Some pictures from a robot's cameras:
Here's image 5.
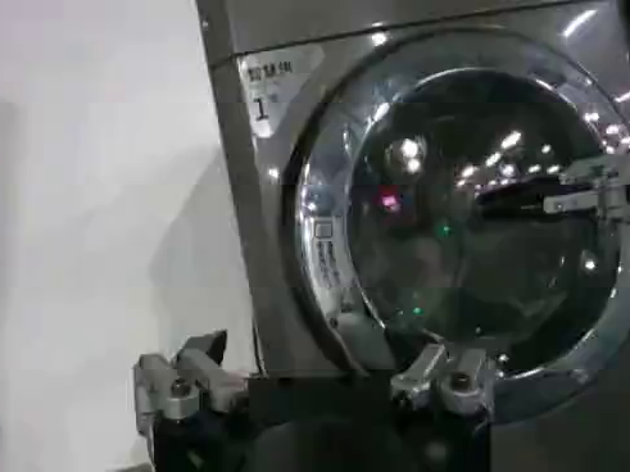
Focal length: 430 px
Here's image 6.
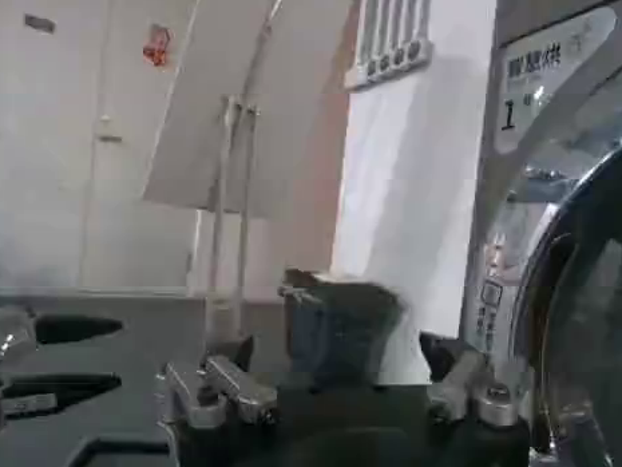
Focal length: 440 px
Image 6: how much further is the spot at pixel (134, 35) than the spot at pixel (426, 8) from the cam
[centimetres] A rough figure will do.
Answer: ~121 centimeters
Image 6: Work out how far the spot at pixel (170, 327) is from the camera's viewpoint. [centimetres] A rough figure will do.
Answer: ~247 centimeters
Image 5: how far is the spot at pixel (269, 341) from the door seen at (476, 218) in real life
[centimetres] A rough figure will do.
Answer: ~36 centimeters
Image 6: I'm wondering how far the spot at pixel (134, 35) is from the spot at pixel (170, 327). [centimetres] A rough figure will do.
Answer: ~200 centimeters
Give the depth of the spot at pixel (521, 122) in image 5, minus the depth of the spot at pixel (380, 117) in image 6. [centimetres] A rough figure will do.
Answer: -140 centimeters
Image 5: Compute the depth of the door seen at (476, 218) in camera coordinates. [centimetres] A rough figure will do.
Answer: ~66 centimeters
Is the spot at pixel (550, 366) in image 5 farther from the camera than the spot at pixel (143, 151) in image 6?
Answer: no
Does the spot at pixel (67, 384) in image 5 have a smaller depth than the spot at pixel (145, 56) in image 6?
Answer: yes
